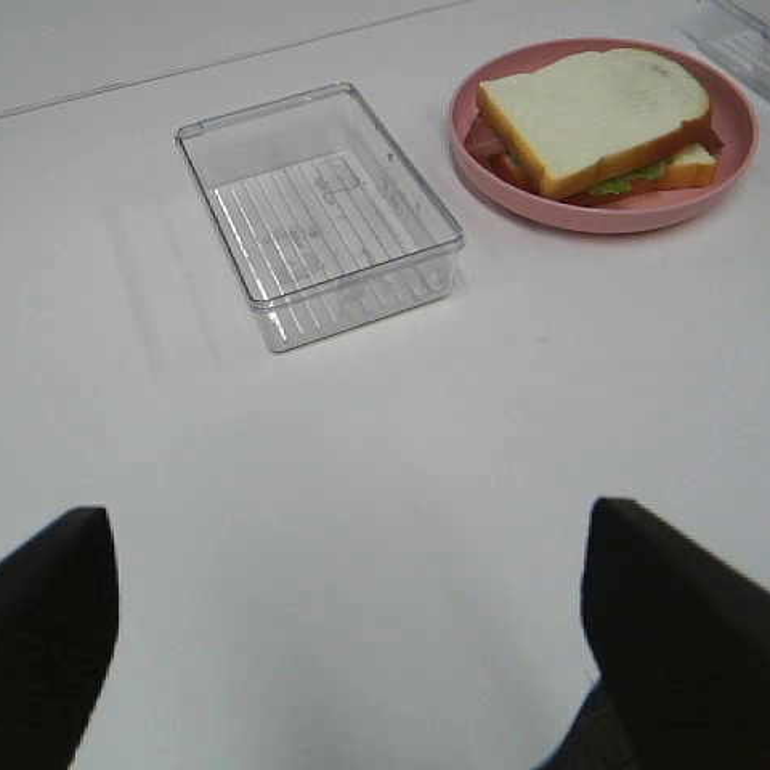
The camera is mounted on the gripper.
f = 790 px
In reality, the bread slice @ (597, 116) is 0.14m wide.
